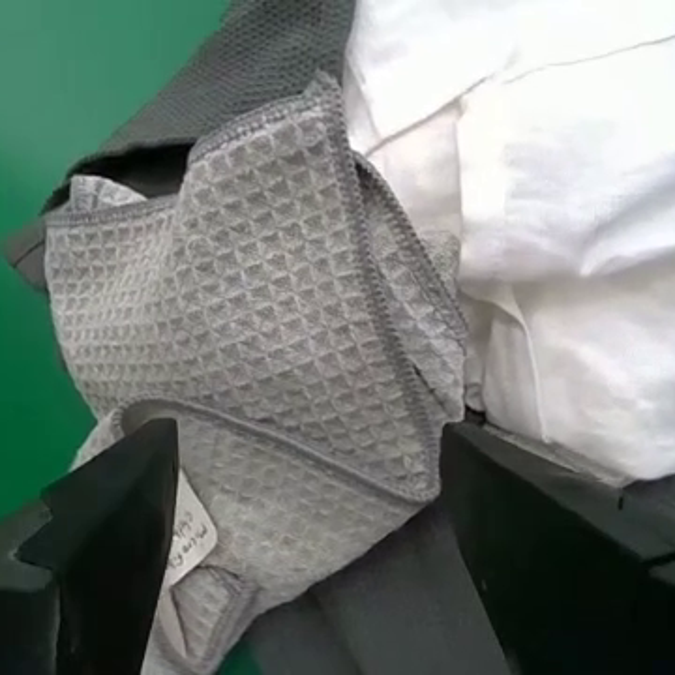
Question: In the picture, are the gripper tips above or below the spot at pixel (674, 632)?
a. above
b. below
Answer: a

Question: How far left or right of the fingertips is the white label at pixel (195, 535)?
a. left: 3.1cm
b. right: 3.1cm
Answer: a

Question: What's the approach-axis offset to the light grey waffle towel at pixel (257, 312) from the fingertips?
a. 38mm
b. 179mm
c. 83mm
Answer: c

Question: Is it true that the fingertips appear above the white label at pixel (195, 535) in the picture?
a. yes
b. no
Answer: a

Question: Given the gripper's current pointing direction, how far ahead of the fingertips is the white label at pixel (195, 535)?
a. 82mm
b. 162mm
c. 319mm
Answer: a

